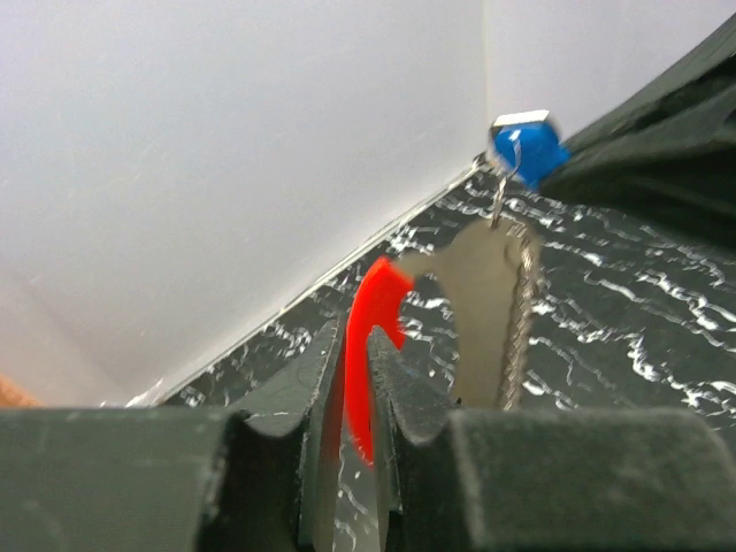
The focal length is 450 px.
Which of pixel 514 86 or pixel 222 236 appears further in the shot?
pixel 514 86

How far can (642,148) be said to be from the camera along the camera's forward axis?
138 millimetres

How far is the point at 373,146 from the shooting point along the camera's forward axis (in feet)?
2.459

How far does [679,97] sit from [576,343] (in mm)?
475

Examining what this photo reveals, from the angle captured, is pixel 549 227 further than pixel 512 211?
No

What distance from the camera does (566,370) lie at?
20.94 inches

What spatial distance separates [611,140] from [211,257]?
57.4cm

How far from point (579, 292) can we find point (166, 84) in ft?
1.931

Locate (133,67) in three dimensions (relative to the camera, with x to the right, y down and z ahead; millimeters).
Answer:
(-253, -238, 500)

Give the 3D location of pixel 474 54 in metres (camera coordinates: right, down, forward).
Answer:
(0.202, -0.396, 0.788)

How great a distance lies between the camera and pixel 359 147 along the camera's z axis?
732mm

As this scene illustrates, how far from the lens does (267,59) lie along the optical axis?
588mm

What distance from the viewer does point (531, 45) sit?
0.713 meters

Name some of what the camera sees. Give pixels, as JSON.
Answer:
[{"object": "keyring", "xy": [489, 299]}]

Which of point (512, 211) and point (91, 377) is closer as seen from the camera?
point (91, 377)

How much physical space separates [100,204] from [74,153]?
62mm

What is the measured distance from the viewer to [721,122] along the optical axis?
115 millimetres

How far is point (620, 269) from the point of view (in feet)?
2.042
